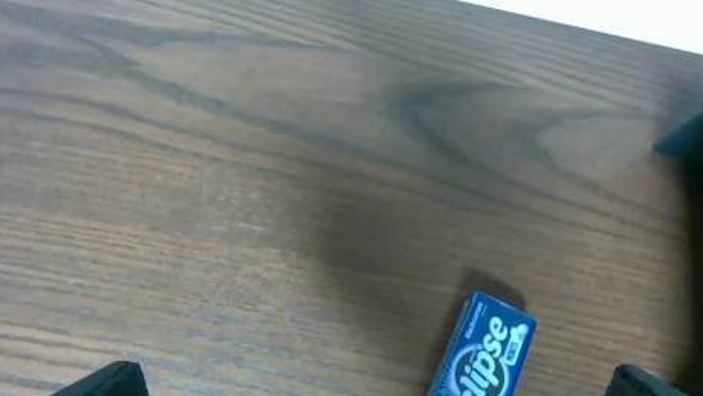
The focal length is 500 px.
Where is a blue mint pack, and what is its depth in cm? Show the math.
Pixel: (471, 389)
Edge pixels: (442, 359), (513, 389)
Span in pixels = sqrt((513 - 442)**2 + (389 - 359)**2) = 77 px
Real span ~ 3.9 cm
Depth = focal length * real span / span in pixels = 500 * 3.9 / 77 = 25.3 cm
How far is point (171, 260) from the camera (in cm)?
27.7
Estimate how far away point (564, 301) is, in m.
0.298
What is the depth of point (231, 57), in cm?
32.5
